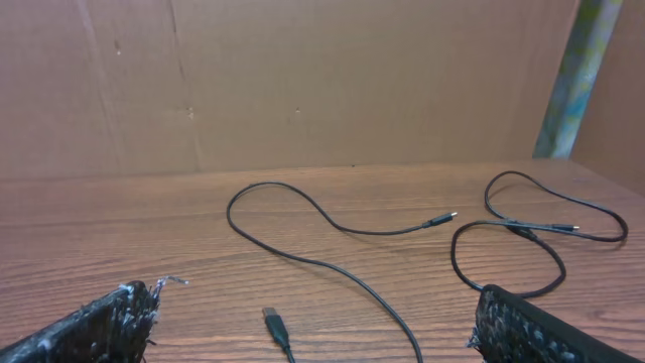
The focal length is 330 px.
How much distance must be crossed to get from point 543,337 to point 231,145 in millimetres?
599

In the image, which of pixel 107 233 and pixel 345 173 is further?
pixel 345 173

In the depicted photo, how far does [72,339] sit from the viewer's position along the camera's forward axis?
0.063m

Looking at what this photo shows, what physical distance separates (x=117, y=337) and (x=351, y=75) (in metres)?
0.556

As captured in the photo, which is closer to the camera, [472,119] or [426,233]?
[426,233]

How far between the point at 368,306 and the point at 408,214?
189mm

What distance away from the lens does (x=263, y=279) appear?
1.196ft

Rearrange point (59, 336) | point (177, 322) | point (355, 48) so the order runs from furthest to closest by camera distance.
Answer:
point (355, 48) → point (177, 322) → point (59, 336)

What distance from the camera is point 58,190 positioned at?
1.894ft

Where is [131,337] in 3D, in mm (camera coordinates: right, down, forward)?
(-47, 39, 80)

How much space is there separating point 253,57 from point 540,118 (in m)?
0.553

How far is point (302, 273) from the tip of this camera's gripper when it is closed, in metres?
0.287

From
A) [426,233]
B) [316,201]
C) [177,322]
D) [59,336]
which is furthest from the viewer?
[316,201]

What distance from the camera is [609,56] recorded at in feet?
1.850

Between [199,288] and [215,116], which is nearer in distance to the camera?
[199,288]

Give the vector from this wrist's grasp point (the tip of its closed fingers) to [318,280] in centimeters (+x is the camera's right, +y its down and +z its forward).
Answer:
(-0.1, 7.6, 26.6)

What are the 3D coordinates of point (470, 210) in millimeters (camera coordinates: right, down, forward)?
(226, 45, 489)

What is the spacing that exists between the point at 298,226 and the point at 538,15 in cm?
53.1

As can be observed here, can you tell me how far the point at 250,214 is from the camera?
49.0 centimetres

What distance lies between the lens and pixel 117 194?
0.557 m

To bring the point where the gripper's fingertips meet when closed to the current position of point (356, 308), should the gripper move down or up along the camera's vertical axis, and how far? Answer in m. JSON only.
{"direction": "down", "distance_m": 0.093}

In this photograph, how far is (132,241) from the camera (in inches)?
17.13

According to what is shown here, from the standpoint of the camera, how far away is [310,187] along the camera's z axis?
1.867 feet

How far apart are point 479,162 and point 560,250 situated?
0.906ft

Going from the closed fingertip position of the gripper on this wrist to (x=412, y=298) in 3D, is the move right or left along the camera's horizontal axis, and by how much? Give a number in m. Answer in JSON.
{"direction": "right", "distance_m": 0.096}

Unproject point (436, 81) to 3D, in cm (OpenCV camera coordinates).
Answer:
(21.1, -17.8, 58.7)

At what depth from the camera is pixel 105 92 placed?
0.565 meters
